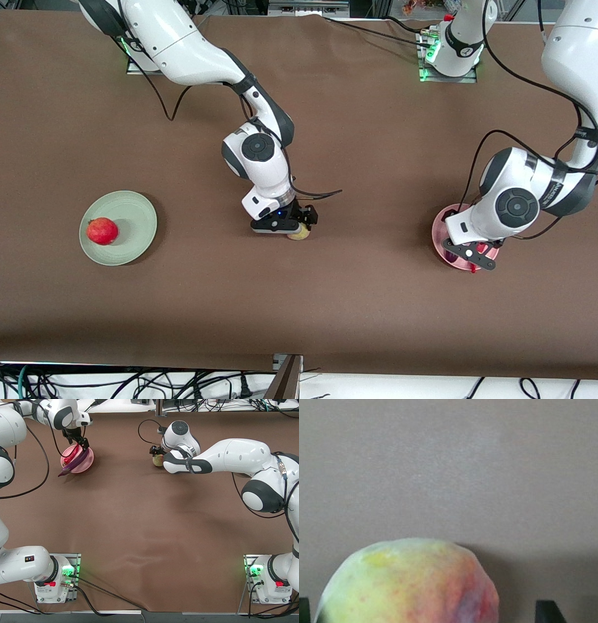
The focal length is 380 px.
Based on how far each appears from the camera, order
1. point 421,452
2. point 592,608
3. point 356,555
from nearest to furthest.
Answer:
point 356,555, point 592,608, point 421,452

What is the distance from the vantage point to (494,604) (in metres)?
0.16

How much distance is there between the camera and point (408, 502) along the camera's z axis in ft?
0.68

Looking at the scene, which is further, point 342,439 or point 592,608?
point 342,439

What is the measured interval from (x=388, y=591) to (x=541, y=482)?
95 millimetres

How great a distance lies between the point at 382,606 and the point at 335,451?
0.11 m

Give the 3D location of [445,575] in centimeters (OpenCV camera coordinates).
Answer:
(-0.1, 2.4, 14.5)

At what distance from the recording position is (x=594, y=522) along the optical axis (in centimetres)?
18.5

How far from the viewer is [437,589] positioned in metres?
0.14

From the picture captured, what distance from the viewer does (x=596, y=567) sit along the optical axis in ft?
0.60

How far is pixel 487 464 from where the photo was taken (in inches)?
7.75

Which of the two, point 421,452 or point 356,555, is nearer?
point 356,555

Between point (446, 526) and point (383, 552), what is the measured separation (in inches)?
2.20

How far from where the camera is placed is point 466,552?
6.48 inches

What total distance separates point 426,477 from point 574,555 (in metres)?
0.09

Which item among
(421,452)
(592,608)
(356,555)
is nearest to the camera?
(356,555)

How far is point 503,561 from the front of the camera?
19.4 cm

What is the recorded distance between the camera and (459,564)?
15.2 cm

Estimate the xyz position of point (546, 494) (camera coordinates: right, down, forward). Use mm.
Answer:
(49, -8, 190)

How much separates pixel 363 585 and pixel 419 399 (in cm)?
11.0

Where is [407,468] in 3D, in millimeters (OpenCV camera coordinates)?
(-22, -23, 206)

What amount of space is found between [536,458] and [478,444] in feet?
0.10

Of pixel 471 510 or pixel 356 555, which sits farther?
pixel 471 510
